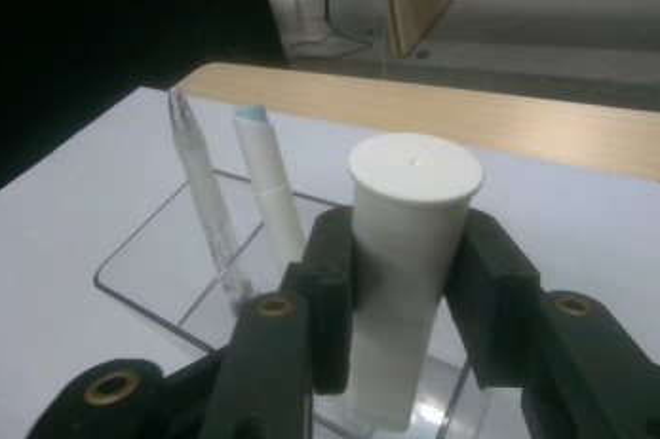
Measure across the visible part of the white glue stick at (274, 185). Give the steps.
Physical size ≈ 1.2 cm
Opposite edges: (255, 191), (288, 182)
Size in the image = √((288 - 255)² + (191 - 182)²) = 34 px
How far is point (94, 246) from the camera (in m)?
0.31
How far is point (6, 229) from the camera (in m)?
0.35
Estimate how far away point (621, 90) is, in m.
1.36
